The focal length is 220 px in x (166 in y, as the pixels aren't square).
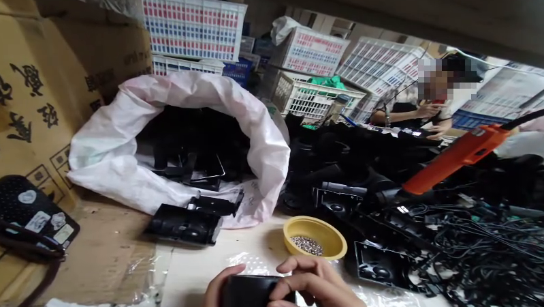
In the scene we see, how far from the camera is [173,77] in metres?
0.34

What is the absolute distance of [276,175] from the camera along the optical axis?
1.292 feet

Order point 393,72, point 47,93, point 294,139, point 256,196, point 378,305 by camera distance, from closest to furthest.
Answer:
point 47,93
point 378,305
point 256,196
point 294,139
point 393,72

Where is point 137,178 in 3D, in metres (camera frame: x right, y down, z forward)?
(-0.226, 0.056, 0.329)

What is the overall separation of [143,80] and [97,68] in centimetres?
15.5

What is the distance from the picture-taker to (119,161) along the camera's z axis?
0.33 metres

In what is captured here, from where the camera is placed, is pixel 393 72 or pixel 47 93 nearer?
pixel 47 93

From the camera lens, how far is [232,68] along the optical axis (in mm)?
3126

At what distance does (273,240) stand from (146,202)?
0.24 m

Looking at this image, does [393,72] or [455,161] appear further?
[393,72]

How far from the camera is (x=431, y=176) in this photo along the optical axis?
391 millimetres

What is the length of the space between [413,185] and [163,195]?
44.0 centimetres

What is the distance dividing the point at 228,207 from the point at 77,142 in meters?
0.29

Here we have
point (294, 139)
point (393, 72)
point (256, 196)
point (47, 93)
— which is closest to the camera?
point (47, 93)

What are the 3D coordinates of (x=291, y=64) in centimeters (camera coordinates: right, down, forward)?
(16.3, -113.5, 237.2)

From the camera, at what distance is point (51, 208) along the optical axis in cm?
23.3

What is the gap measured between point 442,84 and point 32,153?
171.7 cm

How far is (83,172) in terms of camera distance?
11.78 inches

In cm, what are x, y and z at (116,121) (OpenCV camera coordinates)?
(-24.0, -6.5, 31.4)

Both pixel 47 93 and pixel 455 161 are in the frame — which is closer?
pixel 47 93

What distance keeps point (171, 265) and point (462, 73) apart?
179.1 centimetres

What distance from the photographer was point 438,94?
4.482 feet

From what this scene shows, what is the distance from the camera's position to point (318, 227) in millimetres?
384
